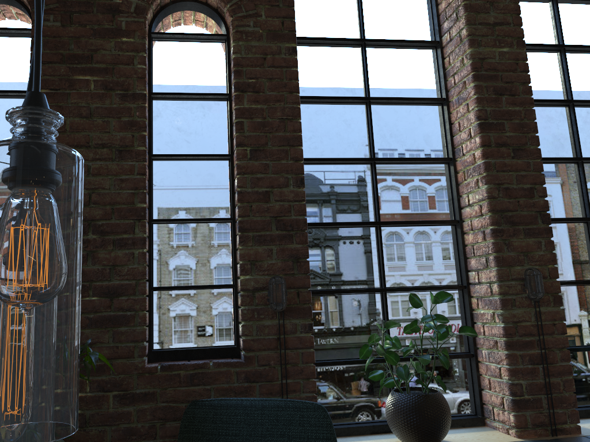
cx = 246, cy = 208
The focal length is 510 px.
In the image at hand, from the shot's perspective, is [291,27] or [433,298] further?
[291,27]

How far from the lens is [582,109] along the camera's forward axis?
9.66ft

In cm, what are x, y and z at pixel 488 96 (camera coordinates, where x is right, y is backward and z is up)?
(121, -255, 56)

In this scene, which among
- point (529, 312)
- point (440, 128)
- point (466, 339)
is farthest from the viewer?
point (440, 128)

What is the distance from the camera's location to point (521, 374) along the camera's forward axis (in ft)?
7.57

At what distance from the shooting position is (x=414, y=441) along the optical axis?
7.17ft

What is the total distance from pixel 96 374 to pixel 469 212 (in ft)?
6.40

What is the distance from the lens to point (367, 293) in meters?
2.59

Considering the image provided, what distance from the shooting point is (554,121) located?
291cm

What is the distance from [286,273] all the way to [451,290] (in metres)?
0.98

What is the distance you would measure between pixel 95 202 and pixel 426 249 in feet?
5.52

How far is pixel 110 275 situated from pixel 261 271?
65 cm

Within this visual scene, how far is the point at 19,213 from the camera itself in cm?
37

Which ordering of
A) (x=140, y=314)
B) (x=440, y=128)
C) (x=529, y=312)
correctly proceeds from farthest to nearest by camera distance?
1. (x=440, y=128)
2. (x=529, y=312)
3. (x=140, y=314)

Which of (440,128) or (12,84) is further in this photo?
(440,128)

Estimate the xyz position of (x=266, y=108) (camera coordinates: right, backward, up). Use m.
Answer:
(0.09, -2.40, 0.47)

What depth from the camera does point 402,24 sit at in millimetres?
2895

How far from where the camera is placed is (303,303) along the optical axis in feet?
7.36

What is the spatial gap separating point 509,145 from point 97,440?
2.32m

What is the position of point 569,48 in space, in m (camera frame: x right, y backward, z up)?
(1.89, -2.98, 0.94)

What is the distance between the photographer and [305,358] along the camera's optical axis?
220cm

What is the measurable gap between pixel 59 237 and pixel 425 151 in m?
2.66
